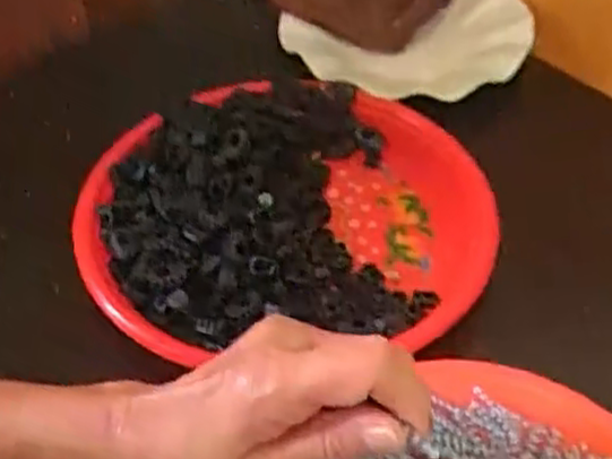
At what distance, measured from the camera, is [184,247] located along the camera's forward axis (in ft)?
1.616

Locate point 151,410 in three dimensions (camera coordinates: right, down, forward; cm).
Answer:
(-6.0, 7.0, 33.6)

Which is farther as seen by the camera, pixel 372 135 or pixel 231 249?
pixel 372 135

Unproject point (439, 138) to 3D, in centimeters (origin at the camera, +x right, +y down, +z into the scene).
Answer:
(8.3, -5.7, 54.2)

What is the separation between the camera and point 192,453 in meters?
0.320

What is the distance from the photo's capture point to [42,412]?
36.3 cm

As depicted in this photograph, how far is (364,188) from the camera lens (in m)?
0.567

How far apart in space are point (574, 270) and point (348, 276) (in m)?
0.298

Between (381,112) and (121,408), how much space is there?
0.293 metres

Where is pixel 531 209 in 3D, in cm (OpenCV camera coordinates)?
(17.7, -1.6, 68.5)

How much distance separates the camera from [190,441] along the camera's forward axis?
0.321 metres

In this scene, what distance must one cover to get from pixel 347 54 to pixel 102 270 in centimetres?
25.5

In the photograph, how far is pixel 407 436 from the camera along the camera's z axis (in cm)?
30.4

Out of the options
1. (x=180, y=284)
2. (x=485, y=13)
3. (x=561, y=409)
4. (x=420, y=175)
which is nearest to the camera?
(x=561, y=409)

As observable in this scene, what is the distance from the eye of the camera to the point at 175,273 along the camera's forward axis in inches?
19.07

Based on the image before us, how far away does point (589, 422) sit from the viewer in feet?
1.370

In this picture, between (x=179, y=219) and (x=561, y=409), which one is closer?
(x=561, y=409)

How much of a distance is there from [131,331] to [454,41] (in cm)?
43.0

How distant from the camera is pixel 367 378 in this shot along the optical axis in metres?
0.294

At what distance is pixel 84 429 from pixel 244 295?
13.8cm

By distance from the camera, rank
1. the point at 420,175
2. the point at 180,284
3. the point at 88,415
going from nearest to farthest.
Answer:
the point at 88,415
the point at 180,284
the point at 420,175

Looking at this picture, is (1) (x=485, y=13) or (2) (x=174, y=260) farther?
(1) (x=485, y=13)

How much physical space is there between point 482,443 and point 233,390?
0.541ft
